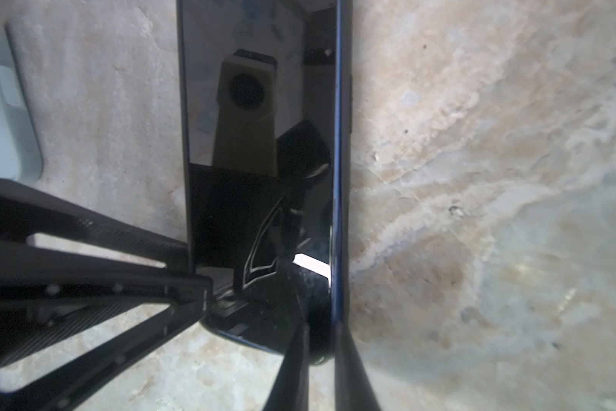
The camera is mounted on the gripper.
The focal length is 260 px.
(1) How much should the claw move across and up or down to aim at the phone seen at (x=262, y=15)? Give it in centimeters. Roughly is fine.
Solution: Left: 2 centimeters; up: 10 centimeters.
(2) How far should the end effector advance along its axis to be level with the phone? Give it in centimeters. Roughly is fine.
Solution: 5 centimeters.
